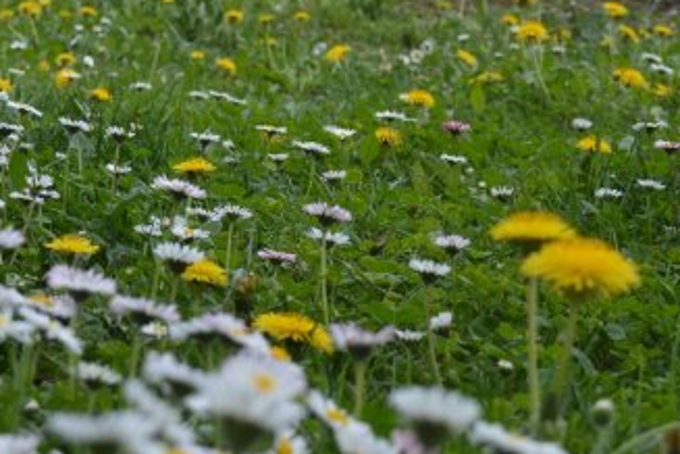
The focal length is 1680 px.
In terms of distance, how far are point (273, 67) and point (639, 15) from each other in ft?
5.56

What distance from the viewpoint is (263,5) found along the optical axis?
5254mm

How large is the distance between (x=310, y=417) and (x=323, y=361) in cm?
23

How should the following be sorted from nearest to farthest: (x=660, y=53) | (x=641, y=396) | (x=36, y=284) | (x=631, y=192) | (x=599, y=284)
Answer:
(x=599, y=284)
(x=641, y=396)
(x=36, y=284)
(x=631, y=192)
(x=660, y=53)

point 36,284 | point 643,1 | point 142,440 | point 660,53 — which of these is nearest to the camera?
point 142,440

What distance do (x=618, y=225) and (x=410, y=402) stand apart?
147cm

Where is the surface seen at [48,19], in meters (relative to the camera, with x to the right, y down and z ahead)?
(-0.84, -0.60, 4.79)

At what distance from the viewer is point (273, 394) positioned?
88 centimetres

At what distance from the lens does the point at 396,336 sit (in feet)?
5.63

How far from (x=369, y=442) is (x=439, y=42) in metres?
3.50

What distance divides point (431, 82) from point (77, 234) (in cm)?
172

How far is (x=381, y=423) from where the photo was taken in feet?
4.24

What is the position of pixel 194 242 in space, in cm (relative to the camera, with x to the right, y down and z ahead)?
(-18, 2, 206)

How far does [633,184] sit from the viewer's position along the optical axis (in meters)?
2.51

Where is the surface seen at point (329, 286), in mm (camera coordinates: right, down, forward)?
(-13, 70, 1999)

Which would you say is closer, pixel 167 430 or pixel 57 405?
pixel 167 430

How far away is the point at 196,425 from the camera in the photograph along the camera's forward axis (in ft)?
4.31

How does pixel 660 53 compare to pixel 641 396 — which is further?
pixel 660 53

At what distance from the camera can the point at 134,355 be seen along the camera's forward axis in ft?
4.50

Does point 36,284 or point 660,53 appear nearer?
point 36,284

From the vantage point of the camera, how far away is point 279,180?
101 inches

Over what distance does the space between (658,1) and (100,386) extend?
443 cm

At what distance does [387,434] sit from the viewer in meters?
1.27
